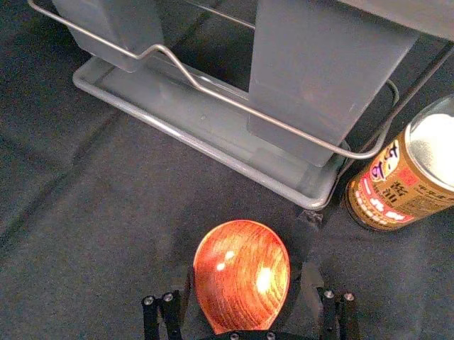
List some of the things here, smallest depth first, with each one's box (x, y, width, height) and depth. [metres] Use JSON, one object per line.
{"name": "gray plastic container", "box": [248, 0, 170, 166], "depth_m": 0.119}
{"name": "brown labeled can", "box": [345, 95, 109, 137], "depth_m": 0.146}
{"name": "gray plastic container", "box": [52, 0, 111, 72], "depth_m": 0.180}
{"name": "gray dish rack", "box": [28, 0, 426, 210], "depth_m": 0.245}

